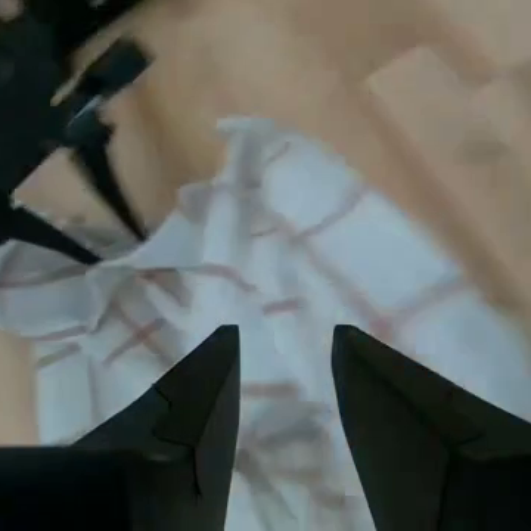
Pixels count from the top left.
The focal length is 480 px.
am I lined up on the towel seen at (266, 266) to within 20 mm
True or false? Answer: false
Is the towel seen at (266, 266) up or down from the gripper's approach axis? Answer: down
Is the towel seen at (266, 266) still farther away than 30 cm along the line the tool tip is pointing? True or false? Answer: false
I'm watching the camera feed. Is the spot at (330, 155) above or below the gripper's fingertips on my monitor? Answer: above
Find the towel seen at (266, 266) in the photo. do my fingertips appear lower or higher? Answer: lower
